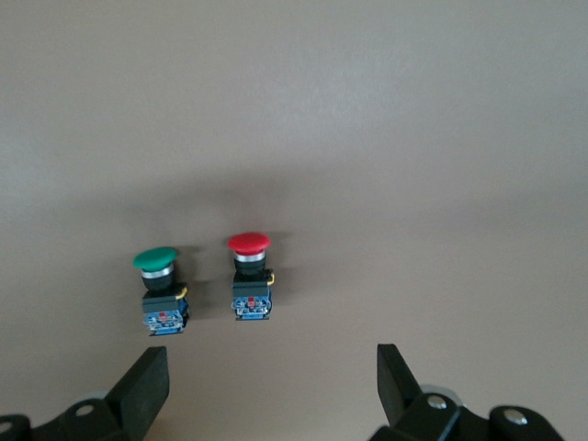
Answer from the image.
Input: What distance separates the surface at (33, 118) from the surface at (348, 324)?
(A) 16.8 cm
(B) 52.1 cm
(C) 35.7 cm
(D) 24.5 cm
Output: (C)
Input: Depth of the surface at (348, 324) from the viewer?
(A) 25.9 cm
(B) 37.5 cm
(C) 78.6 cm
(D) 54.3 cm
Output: (B)
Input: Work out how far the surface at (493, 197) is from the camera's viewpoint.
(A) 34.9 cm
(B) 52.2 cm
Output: (A)
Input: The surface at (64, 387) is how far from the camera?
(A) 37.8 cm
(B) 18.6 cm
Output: (A)
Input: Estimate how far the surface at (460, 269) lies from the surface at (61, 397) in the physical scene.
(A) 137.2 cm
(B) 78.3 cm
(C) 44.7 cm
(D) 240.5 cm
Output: (C)
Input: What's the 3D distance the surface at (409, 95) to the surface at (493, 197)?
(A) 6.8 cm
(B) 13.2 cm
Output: (B)
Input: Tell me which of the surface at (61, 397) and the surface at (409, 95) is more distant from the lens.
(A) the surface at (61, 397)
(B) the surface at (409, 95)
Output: (A)
